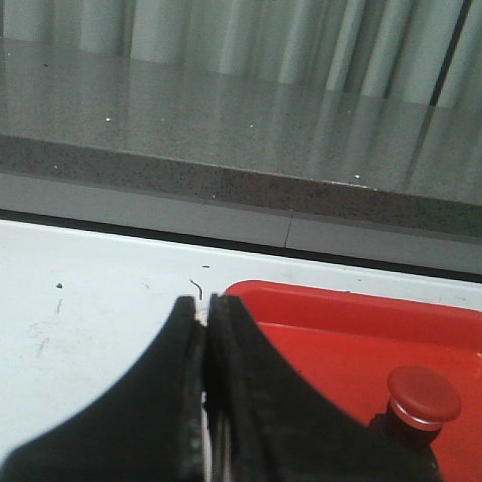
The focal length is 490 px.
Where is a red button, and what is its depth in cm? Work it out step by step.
Pixel: (425, 401)
Endpoints: (392, 398), (459, 398)
Size in the image = 459 - 392 = 67 px
True size ≈ 3.5 cm
Distance from the camera = focal length × true size / size in the image = 490 × 3.5 / 67 = 25.6 cm
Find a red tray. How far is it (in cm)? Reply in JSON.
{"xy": [344, 340], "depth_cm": 42.8}
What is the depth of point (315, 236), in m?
0.552
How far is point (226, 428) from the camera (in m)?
0.085
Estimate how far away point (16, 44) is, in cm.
104.7
